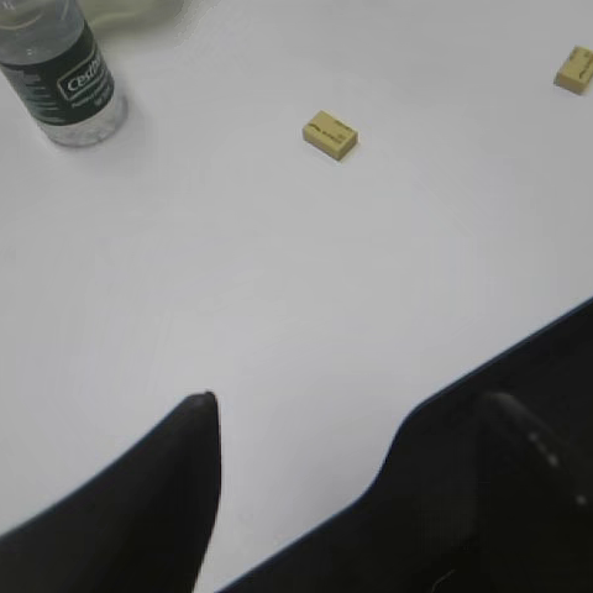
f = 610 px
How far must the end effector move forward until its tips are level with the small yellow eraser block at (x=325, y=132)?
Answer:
Approx. 31.0 cm.
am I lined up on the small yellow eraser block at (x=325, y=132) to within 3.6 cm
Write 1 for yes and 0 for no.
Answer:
1
